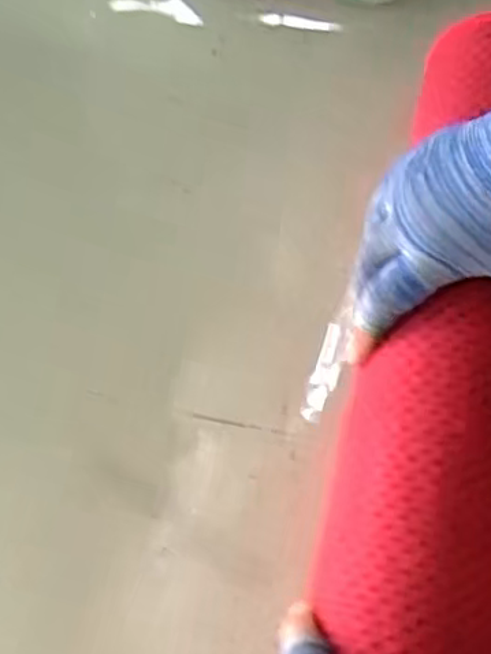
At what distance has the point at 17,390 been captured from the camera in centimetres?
54.1

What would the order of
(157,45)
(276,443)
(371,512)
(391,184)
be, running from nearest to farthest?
(371,512) → (391,184) → (276,443) → (157,45)

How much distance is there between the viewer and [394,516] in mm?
388

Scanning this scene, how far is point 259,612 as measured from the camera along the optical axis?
0.48 m

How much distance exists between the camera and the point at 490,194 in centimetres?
38.9

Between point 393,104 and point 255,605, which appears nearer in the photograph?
point 255,605

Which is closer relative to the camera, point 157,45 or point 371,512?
point 371,512

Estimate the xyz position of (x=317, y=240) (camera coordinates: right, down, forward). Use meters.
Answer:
(0.050, -0.059, 0.552)

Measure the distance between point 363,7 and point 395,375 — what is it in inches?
11.97

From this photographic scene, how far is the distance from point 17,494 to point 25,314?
0.384ft

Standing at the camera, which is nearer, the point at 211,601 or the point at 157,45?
the point at 211,601

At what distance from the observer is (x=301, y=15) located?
0.58 meters

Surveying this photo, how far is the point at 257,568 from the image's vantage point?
1.601 feet

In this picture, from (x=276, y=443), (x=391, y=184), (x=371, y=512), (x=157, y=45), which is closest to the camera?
(x=371, y=512)

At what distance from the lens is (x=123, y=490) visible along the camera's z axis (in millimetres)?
512

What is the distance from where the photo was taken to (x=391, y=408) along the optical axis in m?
0.41

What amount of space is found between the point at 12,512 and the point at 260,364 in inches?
6.98

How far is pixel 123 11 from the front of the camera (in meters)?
0.59

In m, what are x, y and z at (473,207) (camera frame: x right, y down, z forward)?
(0.112, -0.059, 0.391)

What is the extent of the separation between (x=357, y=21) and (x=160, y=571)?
39.4cm

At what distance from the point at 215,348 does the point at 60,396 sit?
0.10m

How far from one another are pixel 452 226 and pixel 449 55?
0.15 m

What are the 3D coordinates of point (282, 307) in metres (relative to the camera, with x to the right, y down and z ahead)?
(0.025, -0.013, 0.543)
